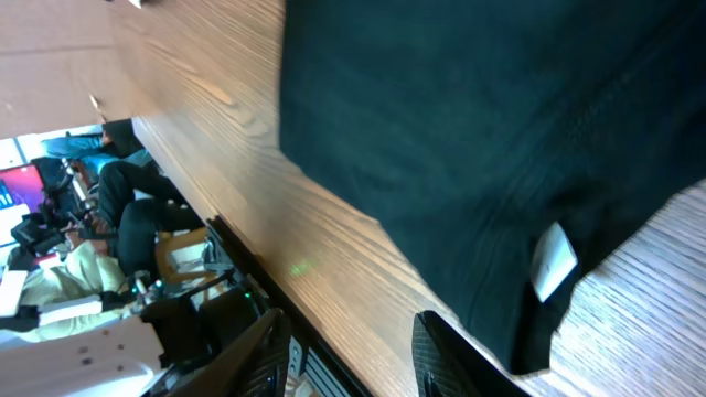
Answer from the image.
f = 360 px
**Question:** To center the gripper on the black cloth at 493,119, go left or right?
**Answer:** Hmm, right.

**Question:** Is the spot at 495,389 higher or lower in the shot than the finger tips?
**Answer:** In the shot, the spot at 495,389 appears lower than the finger tips.

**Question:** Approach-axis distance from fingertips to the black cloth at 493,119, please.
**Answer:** Around 115 millimetres to go.

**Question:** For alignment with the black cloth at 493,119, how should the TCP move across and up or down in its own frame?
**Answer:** Move the gripper 75 millimetres to the right and 30 millimetres up.

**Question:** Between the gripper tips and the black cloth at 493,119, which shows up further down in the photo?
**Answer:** The gripper tips are further down in the photo.

